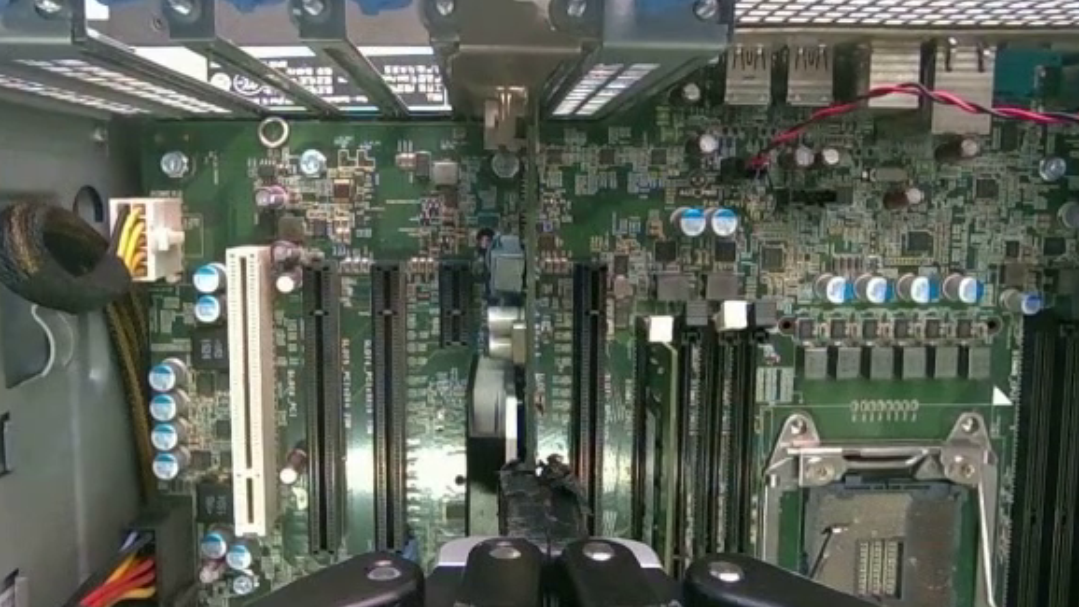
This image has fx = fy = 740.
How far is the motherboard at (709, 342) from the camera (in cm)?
23.3
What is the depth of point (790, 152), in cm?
22.1
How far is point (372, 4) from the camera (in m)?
0.11
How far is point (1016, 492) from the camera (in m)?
0.23
